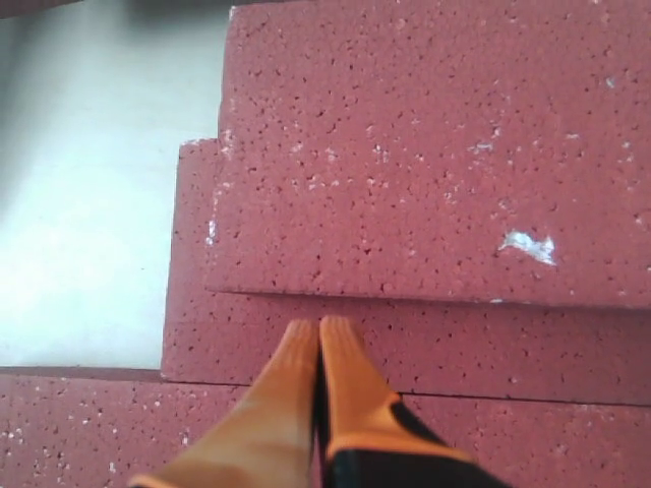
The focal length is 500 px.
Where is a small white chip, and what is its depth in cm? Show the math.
Pixel: (527, 244)
Edges: (504, 238), (553, 252)
Size in pixels = √((553 - 504)² + (252 - 238)²) = 51 px
True size ≈ 1.7 cm
Distance = focal length · true size / size in pixels = 500 · 1.7 / 51 = 16.7 cm
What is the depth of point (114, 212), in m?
0.307
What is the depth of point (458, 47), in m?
0.189
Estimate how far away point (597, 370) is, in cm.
20.6
